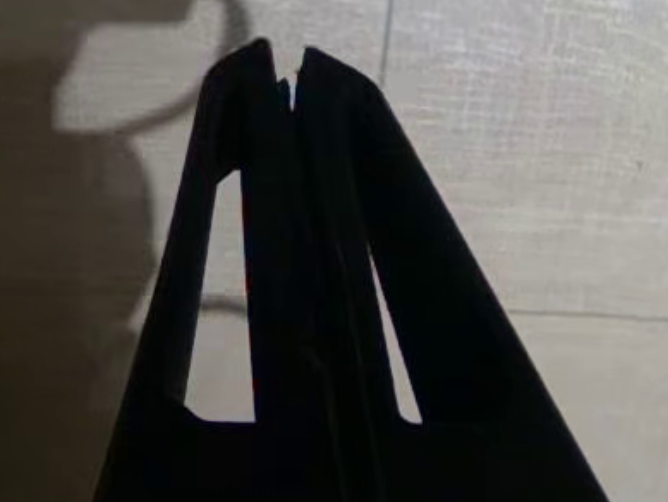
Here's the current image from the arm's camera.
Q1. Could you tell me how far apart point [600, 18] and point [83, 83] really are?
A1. 20.7cm.

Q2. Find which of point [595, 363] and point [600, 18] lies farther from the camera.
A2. Point [595, 363].

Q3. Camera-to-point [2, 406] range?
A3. 50.1cm.

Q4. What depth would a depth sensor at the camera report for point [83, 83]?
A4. 43.6cm.

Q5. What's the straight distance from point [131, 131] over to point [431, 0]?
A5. 13.2cm.

